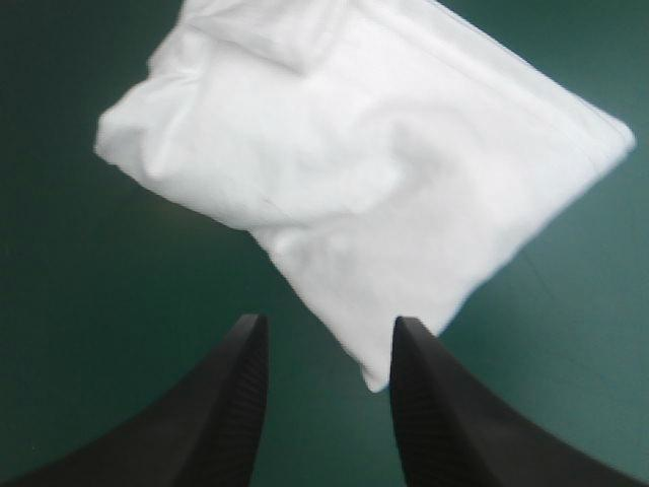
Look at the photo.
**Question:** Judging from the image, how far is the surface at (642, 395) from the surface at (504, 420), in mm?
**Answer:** Estimated: 202 millimetres.

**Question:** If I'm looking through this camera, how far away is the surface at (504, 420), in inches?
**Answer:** Roughly 3 inches.

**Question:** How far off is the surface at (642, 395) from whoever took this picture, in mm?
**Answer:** 232 millimetres.

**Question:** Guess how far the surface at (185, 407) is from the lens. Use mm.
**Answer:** I'd say 79 millimetres.

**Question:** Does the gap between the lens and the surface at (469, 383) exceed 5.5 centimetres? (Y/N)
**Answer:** Y

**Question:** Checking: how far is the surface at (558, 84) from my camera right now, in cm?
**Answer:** Estimated at 26 centimetres.

